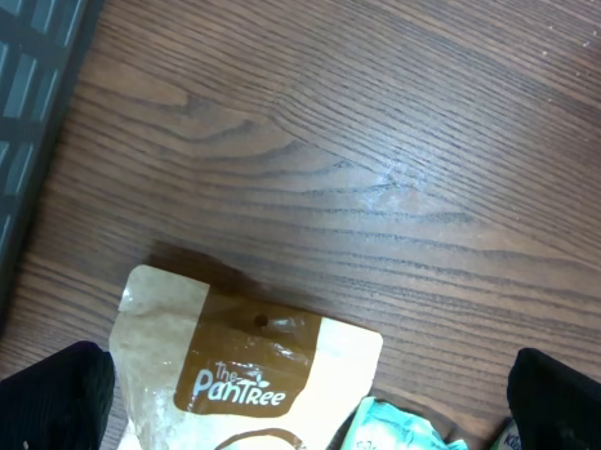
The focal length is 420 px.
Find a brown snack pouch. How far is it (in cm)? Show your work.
Pixel: (245, 371)
Edges: (110, 347), (349, 416)
Size in the image = sqrt((349 - 110)**2 + (416 - 347)**2) = 249 px
Actual size ~ 14.4 cm
Distance from the camera = focal length * actual size / size in the image = 420 * 14.4 / 249 = 24.3 cm
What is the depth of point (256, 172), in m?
0.249
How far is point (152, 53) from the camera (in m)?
0.239
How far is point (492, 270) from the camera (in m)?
0.265
